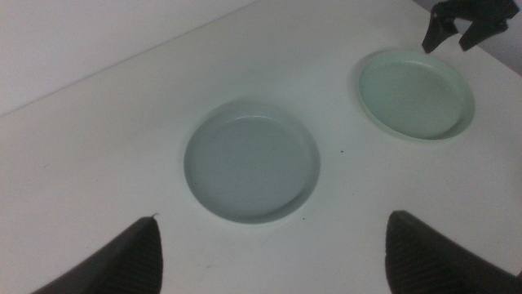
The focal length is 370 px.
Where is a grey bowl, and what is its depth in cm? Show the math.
Position in the image: (251, 159)
Endpoints: (201, 124), (302, 203)
Size in the image = sqrt((302 - 201)^2 + (203 - 124)^2) = 128 px
Actual size ≈ 18.7 cm
Distance = focal length * actual size / size in the image = 370 * 18.7 / 128 = 54.1 cm
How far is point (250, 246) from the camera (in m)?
0.462
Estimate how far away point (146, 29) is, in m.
0.610
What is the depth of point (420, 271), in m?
0.096
